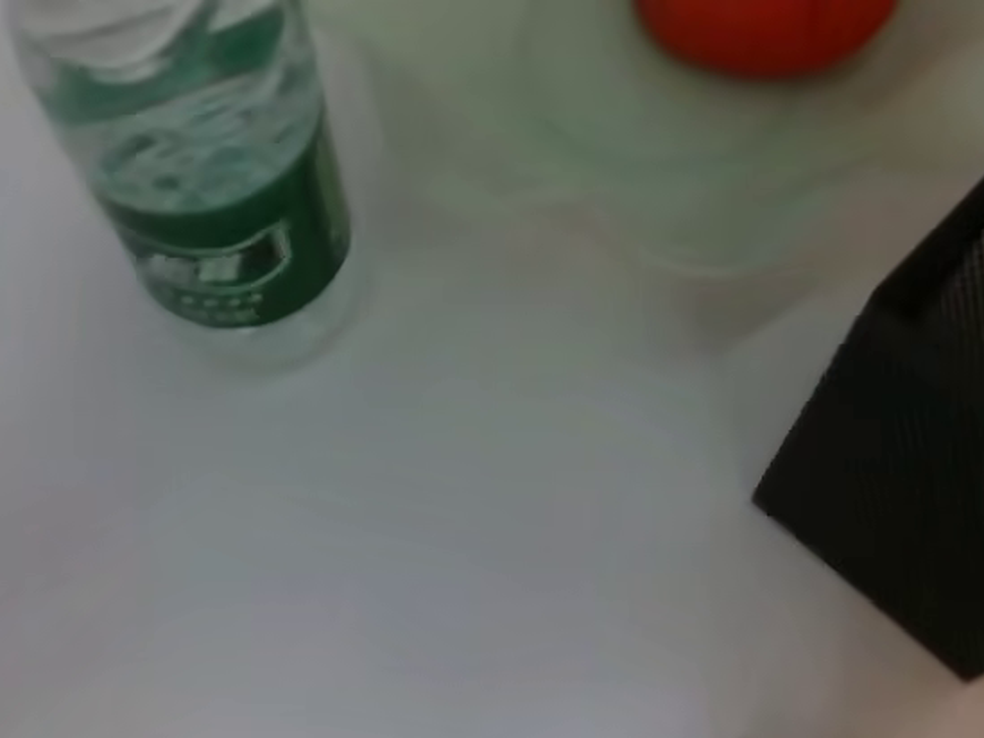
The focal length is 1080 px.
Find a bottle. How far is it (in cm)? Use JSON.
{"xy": [212, 180], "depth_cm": 23.5}
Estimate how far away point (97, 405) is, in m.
0.308
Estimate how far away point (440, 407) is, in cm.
30.7
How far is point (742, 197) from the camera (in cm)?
33.2
